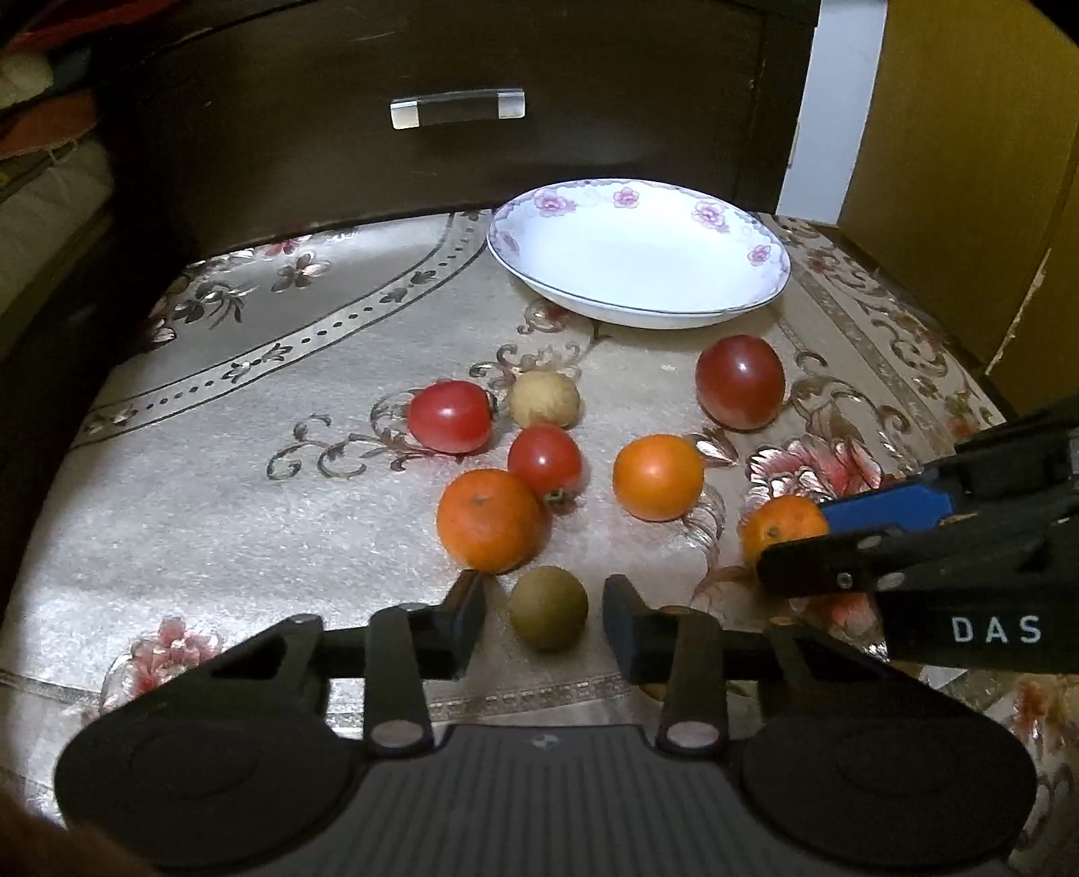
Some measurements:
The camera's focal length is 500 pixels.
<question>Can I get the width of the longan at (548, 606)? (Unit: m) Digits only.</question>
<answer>0.024</answer>
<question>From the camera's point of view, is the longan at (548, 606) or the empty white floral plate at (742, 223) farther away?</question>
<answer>empty white floral plate</answer>
